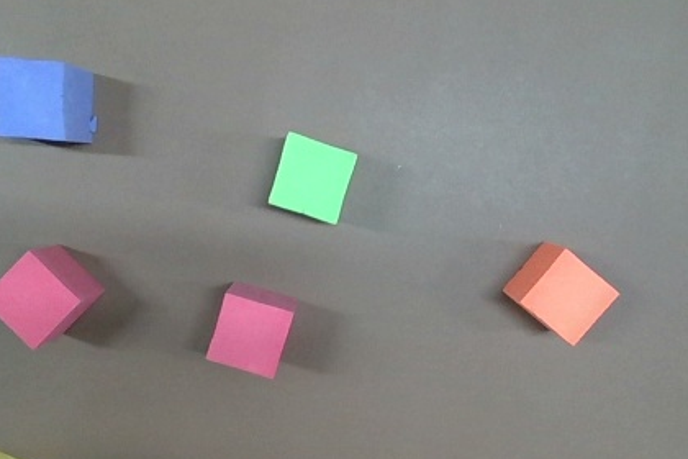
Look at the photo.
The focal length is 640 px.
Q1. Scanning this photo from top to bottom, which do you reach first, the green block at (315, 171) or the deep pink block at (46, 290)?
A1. the green block

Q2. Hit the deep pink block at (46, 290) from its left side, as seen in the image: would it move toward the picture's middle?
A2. yes

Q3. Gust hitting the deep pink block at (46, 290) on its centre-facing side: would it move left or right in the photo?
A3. left

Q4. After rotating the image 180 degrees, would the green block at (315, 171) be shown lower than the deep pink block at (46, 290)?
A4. yes

